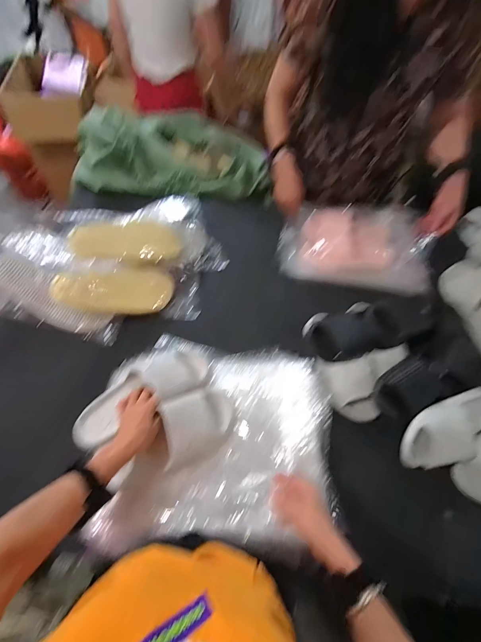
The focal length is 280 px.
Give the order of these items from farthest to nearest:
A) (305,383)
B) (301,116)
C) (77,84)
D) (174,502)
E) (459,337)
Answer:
(77,84)
(301,116)
(459,337)
(305,383)
(174,502)

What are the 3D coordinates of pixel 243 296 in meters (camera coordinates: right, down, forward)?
(0.010, -0.070, 0.798)

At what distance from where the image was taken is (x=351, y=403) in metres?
0.62

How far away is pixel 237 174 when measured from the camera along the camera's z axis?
106.5 centimetres

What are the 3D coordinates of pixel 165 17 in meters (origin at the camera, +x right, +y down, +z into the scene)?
(-0.293, -1.192, 1.115)

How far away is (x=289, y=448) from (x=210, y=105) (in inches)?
76.15

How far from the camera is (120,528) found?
0.47m

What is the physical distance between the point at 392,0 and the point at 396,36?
0.06 metres

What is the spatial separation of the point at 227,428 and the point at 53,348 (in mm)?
581

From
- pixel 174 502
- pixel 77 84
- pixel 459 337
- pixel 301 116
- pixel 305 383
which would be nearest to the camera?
pixel 174 502

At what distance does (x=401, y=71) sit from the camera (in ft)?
2.22

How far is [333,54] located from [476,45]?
326 mm

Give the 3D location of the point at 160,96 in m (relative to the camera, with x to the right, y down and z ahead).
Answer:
(-0.379, -1.057, 1.335)

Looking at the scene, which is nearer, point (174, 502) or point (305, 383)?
point (174, 502)

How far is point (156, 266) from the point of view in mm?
757

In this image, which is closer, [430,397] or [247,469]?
[247,469]

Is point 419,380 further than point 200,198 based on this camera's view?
No

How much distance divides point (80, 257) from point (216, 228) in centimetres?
38.9

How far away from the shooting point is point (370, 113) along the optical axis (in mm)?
737

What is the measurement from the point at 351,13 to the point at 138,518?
1096 millimetres

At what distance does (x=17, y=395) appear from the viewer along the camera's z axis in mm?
769

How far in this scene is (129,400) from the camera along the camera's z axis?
53.8 cm

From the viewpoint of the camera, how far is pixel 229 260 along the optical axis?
0.84m
